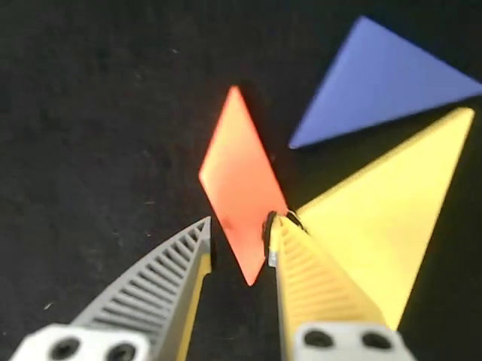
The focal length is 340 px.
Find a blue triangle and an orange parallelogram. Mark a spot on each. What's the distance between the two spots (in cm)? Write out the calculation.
Blue triangle: at (376, 79), depth ≈ 12.2 cm
Orange parallelogram: at (237, 177), depth ≈ 13.4 cm
Offset across the image ≈ 6.1 cm
Depth offset = 13.4 - 12.2 = 1.2 cm
Distance = √(offset across the image² + depth offset²) = √(6.1² + 1.2²) = 6.2 cm
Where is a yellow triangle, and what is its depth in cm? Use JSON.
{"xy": [384, 218], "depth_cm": 13.6}
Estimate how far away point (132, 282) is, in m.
0.09
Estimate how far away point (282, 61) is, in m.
0.12
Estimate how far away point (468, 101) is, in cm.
12.5
